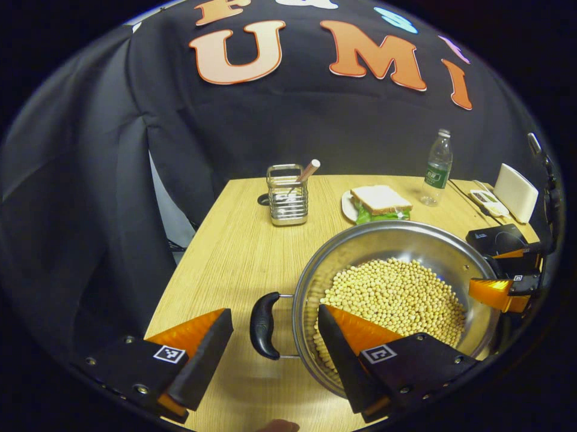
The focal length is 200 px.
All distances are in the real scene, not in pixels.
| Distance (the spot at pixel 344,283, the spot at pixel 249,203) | 30.4 centimetres |
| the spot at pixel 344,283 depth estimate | 22.6 centimetres |
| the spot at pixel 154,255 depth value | 51.9 centimetres |
